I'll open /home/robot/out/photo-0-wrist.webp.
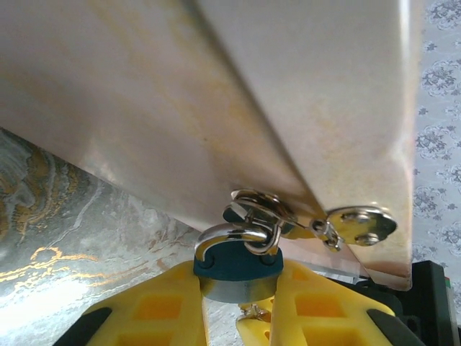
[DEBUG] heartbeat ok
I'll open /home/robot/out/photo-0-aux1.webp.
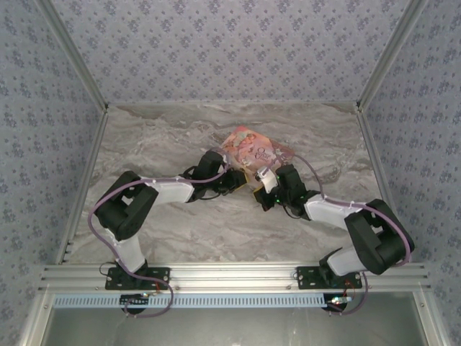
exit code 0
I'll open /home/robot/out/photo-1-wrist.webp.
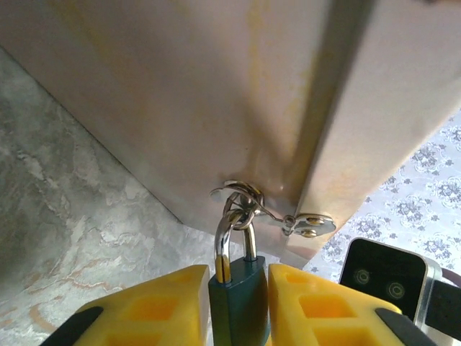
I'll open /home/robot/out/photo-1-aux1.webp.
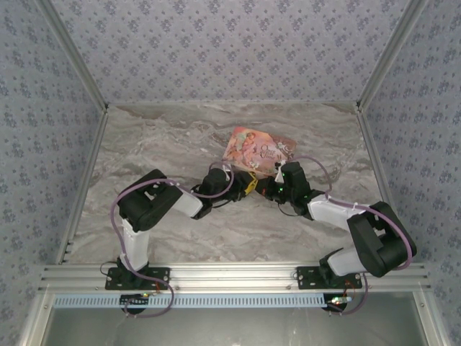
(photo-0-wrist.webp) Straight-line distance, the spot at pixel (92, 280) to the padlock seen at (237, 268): 7.5 cm.
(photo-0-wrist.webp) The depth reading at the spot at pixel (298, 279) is 7.8 cm.
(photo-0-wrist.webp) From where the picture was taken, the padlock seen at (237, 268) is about 8.0 cm away.
